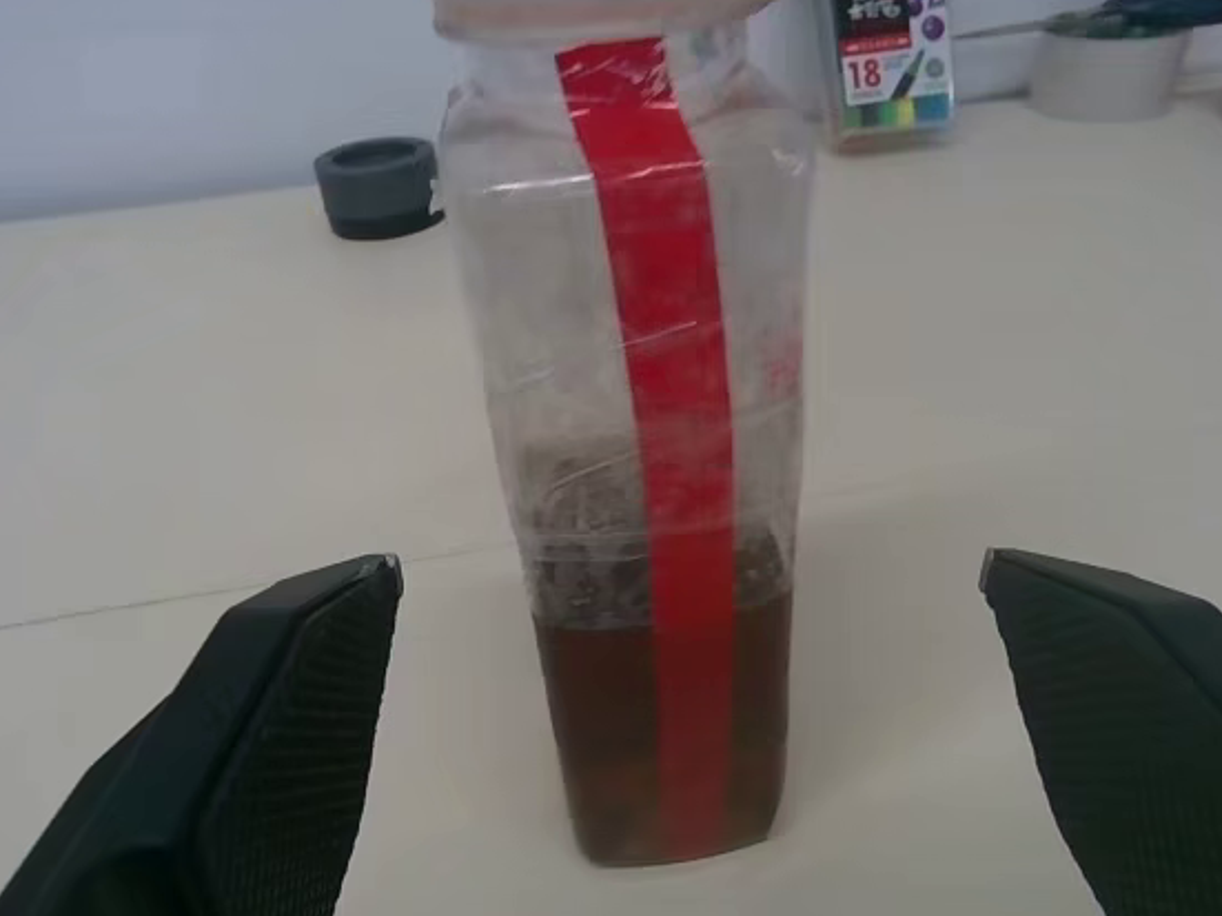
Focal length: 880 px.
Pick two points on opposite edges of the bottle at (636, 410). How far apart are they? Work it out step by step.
Actual size ~ 4.7 cm
Edges: (490, 419), (804, 400)
Size in pixels = sqrt((804 - 490)**2 + (419 - 400)**2) = 315 px
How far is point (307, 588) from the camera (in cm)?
8.5
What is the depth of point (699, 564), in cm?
12.8
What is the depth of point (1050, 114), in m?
0.57
